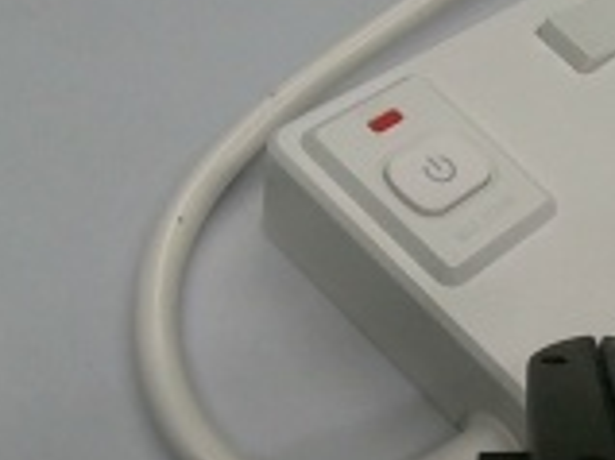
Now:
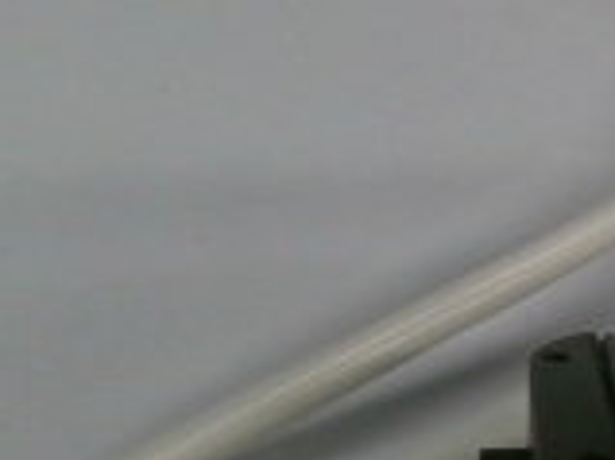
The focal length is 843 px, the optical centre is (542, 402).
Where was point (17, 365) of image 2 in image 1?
[206, 51]
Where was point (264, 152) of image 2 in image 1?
out of view
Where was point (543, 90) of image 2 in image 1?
out of view
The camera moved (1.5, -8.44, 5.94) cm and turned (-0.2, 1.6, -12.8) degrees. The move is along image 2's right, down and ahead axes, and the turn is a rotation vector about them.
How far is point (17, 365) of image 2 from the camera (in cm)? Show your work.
In image 1: (206, 51)
Lens distortion: small
With the camera's turn undone = (206, 51) rotated by (0.2, -1.6, 12.8) degrees = (266, -25)
Disparity in y = -25 - 365 = -390 px
Pixels from centre = -25 - 402 = -427 px
Depth = (focal length * move down - pixels from centre * move ahead) / disparity = (843 * (-8.44) - (-427) * 5.94) / (-390) = (-7114.92 - (-2536.38)) / (-390) = -4578.54 / (-390) = 11.7 cm
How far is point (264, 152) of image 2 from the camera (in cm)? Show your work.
In image 1: out of view, so can't triangulate
Estimated depth ≈ 14.1 cm
